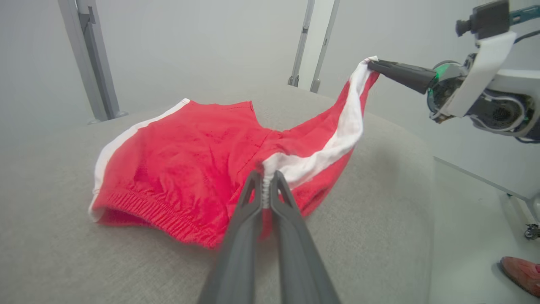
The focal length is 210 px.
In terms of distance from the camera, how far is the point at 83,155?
0.25 meters

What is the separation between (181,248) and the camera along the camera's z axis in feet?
0.56

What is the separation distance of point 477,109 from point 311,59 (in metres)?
1.06

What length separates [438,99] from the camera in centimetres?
23.8

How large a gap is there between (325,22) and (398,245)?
114.3 centimetres

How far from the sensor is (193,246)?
17.5cm

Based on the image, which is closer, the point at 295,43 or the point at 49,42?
the point at 49,42

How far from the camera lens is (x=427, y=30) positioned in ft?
2.77

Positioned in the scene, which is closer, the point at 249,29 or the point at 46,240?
the point at 46,240

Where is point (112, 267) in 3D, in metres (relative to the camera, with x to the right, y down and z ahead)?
(-0.116, 0.088, 0.147)

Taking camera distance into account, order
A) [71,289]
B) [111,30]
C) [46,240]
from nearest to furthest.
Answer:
[71,289], [46,240], [111,30]

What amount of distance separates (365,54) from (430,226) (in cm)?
98.2

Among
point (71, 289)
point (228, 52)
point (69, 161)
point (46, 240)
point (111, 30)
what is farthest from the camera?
point (228, 52)

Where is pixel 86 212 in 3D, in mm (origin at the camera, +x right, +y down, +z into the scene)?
(-164, 58, 179)

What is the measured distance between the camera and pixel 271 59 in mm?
1004

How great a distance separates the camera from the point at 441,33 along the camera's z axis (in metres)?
0.82

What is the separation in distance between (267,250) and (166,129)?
0.19m

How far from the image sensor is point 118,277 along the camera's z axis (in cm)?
14.3

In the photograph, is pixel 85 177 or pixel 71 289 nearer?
pixel 71 289

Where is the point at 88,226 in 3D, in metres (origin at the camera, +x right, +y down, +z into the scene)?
(-0.152, 0.067, 0.168)

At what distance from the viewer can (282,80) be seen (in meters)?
1.15

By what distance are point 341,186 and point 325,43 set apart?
1.06m

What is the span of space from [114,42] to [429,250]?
73.4 centimetres
